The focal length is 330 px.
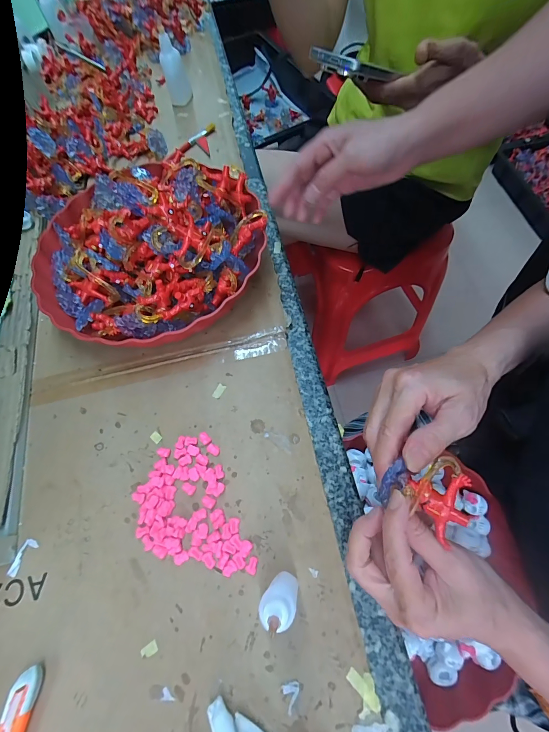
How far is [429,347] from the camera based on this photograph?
1088mm

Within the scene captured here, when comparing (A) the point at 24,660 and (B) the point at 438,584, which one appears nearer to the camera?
(B) the point at 438,584

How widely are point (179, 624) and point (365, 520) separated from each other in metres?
0.167

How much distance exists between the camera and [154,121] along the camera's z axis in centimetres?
50.7

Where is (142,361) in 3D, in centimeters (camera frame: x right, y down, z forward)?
(-13.9, -0.5, 34.5)

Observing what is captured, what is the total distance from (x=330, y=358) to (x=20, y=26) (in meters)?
0.909

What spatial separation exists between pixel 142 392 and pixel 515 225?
4.983 ft

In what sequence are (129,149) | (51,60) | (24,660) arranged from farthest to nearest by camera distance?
(51,60) → (129,149) → (24,660)

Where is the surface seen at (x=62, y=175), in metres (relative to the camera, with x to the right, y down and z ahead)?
(-0.282, -0.253, 0.437)

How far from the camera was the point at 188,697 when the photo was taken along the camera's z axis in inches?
9.27

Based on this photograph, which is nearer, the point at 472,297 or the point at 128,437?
the point at 128,437

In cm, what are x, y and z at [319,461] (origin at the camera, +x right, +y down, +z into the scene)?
(4.2, 8.8, 30.4)

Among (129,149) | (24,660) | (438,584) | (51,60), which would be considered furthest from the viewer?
(51,60)

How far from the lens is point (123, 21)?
563 mm

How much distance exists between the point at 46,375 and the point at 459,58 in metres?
0.585

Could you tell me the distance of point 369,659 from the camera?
24.5 centimetres

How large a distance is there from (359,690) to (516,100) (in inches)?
18.75

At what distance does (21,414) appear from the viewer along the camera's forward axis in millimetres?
320

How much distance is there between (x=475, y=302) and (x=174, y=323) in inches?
41.39

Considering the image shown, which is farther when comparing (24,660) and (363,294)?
(363,294)

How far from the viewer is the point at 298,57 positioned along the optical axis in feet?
1.737

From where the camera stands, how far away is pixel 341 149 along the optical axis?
29.8cm

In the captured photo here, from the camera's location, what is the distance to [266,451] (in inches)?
11.92
